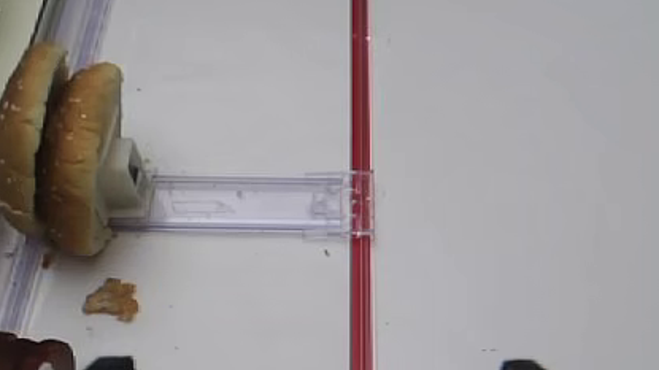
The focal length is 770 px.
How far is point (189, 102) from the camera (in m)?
0.44
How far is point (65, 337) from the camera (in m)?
0.36
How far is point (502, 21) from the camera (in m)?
0.48
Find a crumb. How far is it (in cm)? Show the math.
Position in the image: (115, 299)
Edges: (88, 293), (137, 303)
Span in the image = sqrt((137 - 88)^2 + (303 - 293)^2) = 50 px
Physical span ≈ 2.4 cm
Distance = focal length * physical span / span in the image = 770 * 2.4 / 50 = 37.0 cm
